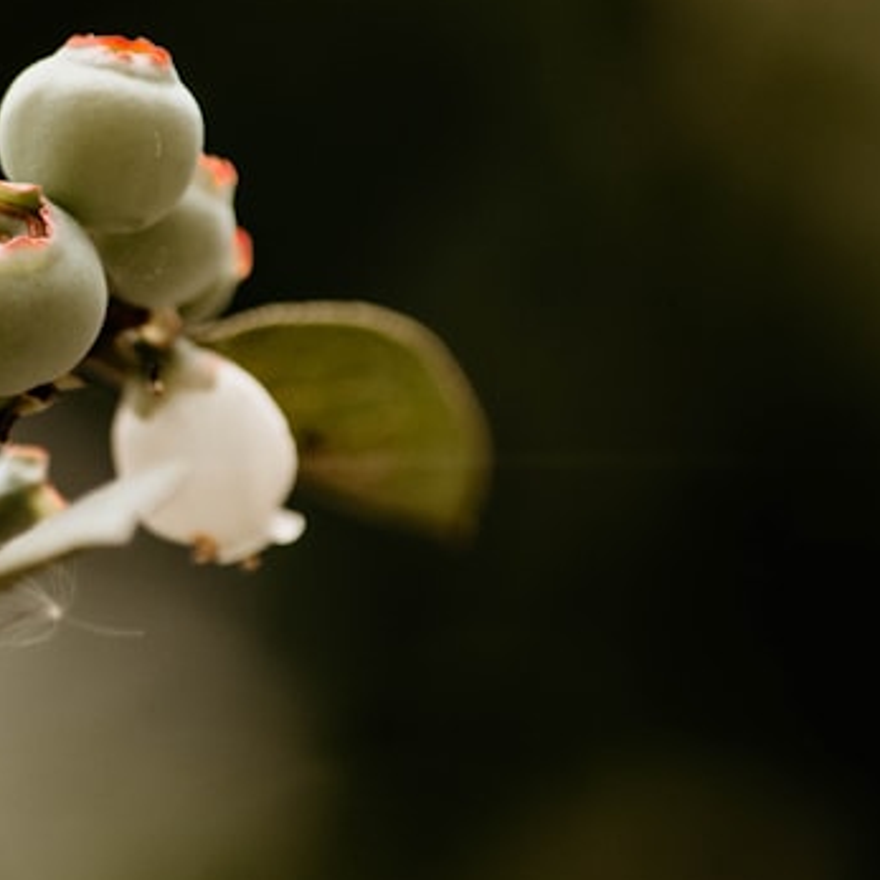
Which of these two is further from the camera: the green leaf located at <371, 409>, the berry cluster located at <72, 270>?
green leaf
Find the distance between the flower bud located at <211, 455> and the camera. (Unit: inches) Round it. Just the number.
5
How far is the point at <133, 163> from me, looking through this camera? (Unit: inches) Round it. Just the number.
5
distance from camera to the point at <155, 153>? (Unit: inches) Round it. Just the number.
5
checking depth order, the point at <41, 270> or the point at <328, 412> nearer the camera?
point at <41, 270>
